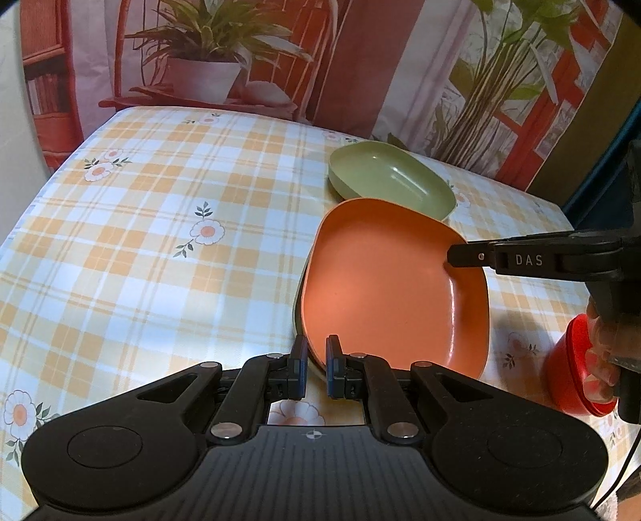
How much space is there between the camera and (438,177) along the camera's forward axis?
35.8 cm

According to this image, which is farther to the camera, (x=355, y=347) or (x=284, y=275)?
(x=284, y=275)

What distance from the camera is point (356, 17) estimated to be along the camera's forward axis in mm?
346

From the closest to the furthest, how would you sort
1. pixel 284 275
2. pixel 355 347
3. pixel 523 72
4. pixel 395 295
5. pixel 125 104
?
pixel 355 347 < pixel 395 295 < pixel 284 275 < pixel 523 72 < pixel 125 104

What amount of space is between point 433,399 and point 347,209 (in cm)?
16.7

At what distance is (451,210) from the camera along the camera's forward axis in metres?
0.32

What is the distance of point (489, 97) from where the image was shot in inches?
16.46

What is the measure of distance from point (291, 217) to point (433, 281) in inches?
5.83

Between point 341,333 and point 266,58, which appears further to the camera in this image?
point 266,58

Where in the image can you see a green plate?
(299, 309)

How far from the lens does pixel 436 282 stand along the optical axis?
23.2cm

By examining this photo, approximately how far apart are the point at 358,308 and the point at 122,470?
0.18m

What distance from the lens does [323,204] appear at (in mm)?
315

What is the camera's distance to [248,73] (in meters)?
0.44

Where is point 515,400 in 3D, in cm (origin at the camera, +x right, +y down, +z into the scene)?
(5.4, 3.5, 6.1)

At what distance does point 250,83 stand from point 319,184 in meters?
0.29

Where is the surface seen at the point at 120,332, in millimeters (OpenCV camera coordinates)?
(-145, 47, 186)

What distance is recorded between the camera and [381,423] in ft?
0.20
